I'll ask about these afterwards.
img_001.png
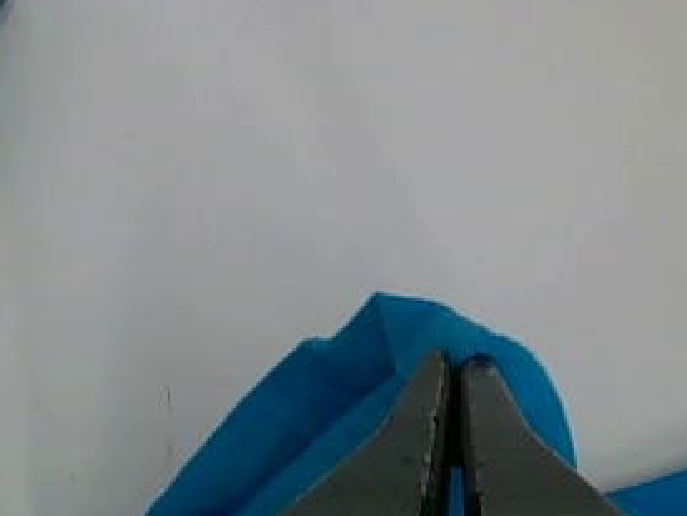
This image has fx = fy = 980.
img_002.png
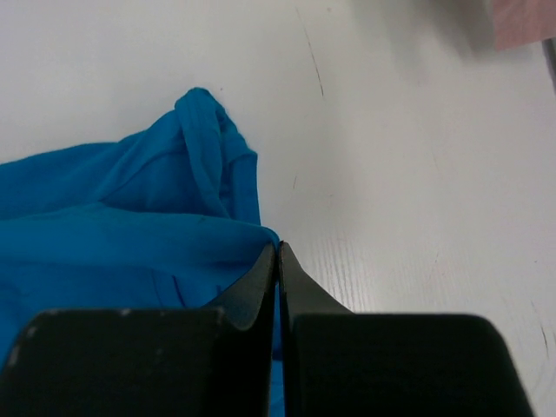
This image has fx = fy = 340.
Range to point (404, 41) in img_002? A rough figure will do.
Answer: The depth of point (404, 41) in img_002 is 31 cm.
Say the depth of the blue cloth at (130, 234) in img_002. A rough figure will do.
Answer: The blue cloth at (130, 234) in img_002 lies at roughly 23 cm from the camera.
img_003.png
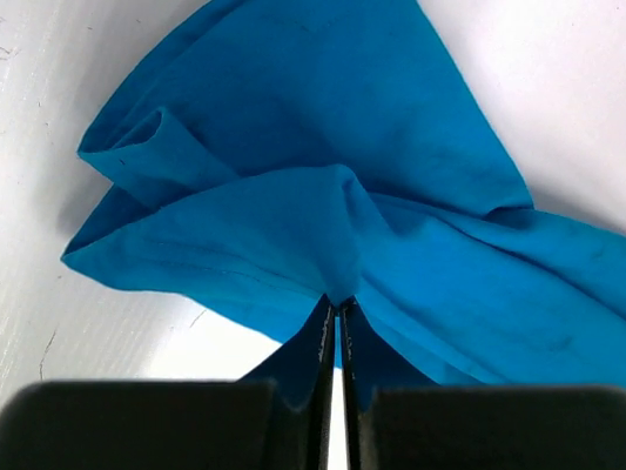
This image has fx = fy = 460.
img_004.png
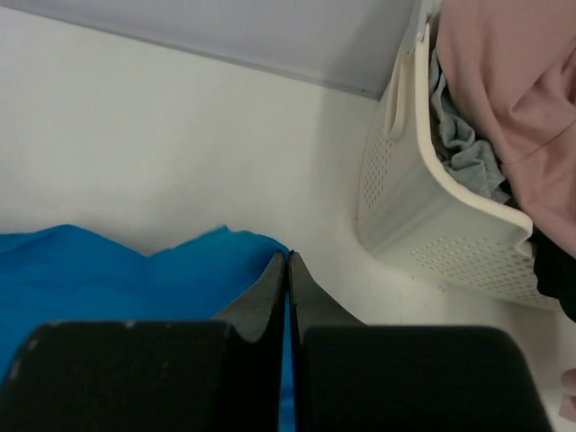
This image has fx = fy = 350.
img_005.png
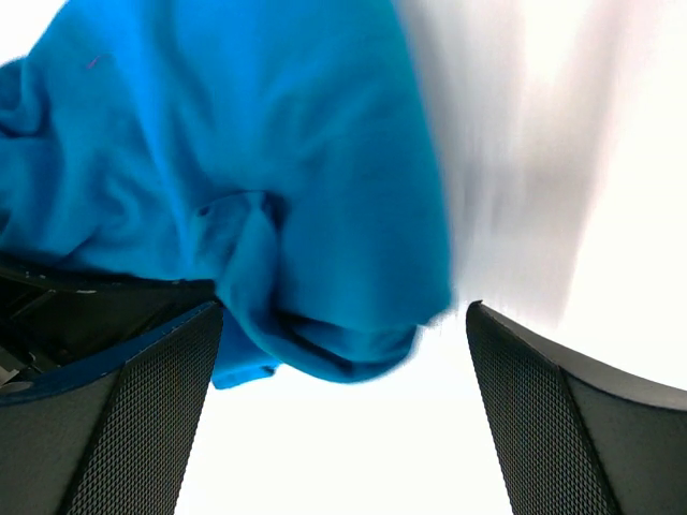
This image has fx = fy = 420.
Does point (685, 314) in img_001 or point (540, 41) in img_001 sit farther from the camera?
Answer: Of point (685, 314) in img_001 and point (540, 41) in img_001, the one sitting further away is point (540, 41) in img_001.
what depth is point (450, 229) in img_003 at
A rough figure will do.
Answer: The z-distance from the camera to point (450, 229) in img_003 is 19 cm.
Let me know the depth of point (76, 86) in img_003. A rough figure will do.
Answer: The depth at point (76, 86) in img_003 is 16 cm.
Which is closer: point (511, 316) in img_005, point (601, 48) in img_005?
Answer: Comparing point (511, 316) in img_005 and point (601, 48) in img_005, the smaller distance from the camera belongs to point (601, 48) in img_005.
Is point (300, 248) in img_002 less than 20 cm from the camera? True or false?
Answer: false
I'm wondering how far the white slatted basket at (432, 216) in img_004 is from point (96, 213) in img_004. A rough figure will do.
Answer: The straight-line distance between point (96, 213) in img_004 and the white slatted basket at (432, 216) in img_004 is 33 cm.
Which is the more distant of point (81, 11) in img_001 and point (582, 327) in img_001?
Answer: For point (81, 11) in img_001 versus point (582, 327) in img_001, the deeper object is point (81, 11) in img_001.
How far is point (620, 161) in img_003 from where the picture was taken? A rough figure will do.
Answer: The depth of point (620, 161) in img_003 is 20 cm.
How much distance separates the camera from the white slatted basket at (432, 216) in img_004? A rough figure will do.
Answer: The white slatted basket at (432, 216) in img_004 sits 24 cm from the camera.
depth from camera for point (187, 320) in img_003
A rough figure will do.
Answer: In camera coordinates, point (187, 320) in img_003 has a depth of 21 cm.
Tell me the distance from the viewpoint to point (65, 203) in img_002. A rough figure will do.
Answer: In camera coordinates, point (65, 203) in img_002 has a depth of 25 cm.
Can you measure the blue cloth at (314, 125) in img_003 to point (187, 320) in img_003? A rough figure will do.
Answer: Straight-line distance, the blue cloth at (314, 125) in img_003 to point (187, 320) in img_003: 11 cm.
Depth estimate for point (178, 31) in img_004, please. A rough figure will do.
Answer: Point (178, 31) in img_004 sits 45 cm from the camera.
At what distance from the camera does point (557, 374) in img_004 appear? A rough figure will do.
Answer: The z-distance from the camera to point (557, 374) in img_004 is 36 cm.
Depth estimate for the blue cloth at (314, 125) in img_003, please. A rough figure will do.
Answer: Measured from the camera, the blue cloth at (314, 125) in img_003 is 18 cm away.
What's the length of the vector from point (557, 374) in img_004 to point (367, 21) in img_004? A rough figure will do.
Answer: The actual distance between point (557, 374) in img_004 and point (367, 21) in img_004 is close to 43 cm.
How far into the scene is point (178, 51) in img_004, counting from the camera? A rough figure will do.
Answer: Point (178, 51) in img_004 is at a depth of 46 cm.
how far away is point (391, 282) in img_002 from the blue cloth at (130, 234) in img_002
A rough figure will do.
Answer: Point (391, 282) in img_002 lies at a distance from the blue cloth at (130, 234) in img_002 of about 20 cm.
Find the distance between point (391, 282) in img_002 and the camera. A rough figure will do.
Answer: The distance between the lens and point (391, 282) in img_002 is 27 cm.
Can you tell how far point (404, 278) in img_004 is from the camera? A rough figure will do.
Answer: Point (404, 278) in img_004 lies at roughly 38 cm from the camera.
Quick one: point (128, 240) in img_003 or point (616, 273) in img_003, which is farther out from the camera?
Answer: Of point (616, 273) in img_003 and point (128, 240) in img_003, the more distant from the viewpoint is point (616, 273) in img_003.
